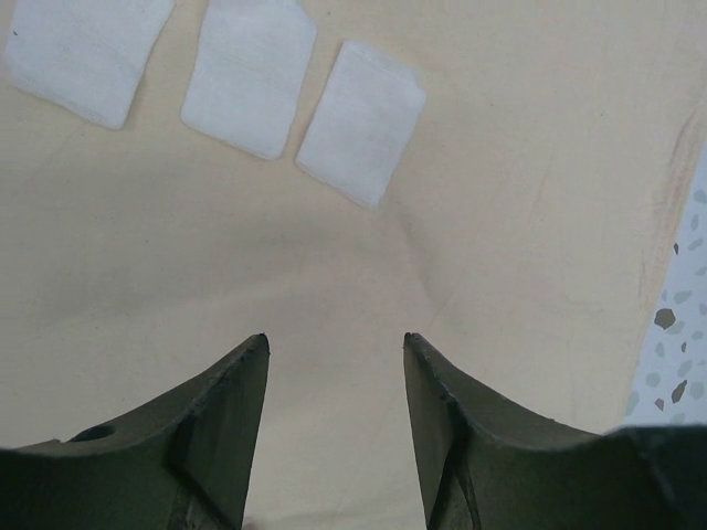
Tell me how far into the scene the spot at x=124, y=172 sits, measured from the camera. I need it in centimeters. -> 19 cm
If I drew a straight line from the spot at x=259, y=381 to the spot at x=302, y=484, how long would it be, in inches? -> 6 in
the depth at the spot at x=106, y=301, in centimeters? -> 20 cm
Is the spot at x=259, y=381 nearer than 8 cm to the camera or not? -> nope
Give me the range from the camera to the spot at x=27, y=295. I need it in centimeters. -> 19 cm
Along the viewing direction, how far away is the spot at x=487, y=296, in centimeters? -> 26 cm
